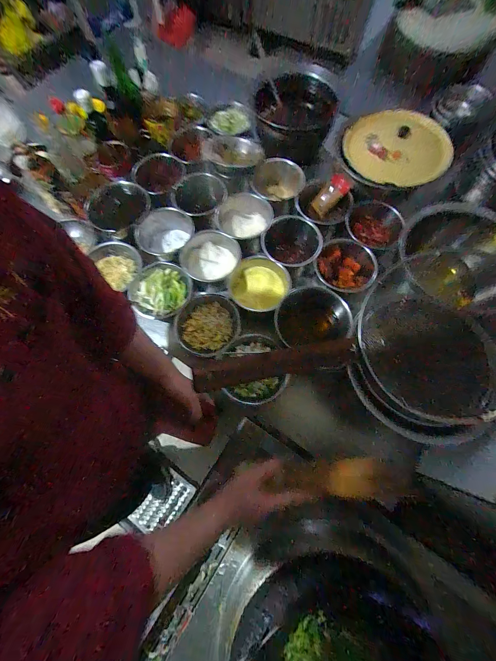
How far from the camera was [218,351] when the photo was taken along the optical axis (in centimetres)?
62.8

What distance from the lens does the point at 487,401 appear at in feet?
1.44

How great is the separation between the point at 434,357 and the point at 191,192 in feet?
2.62

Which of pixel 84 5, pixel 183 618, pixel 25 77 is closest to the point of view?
pixel 183 618

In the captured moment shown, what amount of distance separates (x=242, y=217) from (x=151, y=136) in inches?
15.25

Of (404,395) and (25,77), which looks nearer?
(404,395)

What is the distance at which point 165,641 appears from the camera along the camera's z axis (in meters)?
0.51

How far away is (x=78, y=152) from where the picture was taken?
0.73 meters

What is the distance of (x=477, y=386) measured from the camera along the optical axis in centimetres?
45.6

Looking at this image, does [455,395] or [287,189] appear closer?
[455,395]

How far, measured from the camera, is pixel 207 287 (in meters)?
0.69

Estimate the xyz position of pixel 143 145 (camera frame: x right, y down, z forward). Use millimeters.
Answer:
(-337, -598, 789)

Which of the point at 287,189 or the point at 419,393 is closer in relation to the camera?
the point at 419,393

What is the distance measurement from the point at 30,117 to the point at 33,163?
14.9cm

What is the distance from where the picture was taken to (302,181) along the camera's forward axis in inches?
28.26

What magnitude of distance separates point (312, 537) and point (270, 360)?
0.40 m

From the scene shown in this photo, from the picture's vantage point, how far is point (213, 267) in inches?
27.72

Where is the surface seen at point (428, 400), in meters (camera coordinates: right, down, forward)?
(0.360, 0.139, 0.487)

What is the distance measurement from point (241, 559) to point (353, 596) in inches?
9.26

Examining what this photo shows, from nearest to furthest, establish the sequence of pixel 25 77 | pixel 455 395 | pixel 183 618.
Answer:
pixel 455 395, pixel 183 618, pixel 25 77

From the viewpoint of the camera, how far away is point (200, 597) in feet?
1.75

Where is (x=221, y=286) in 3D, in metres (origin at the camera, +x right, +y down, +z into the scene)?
(-0.075, -0.123, 0.692)

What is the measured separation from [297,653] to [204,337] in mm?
637
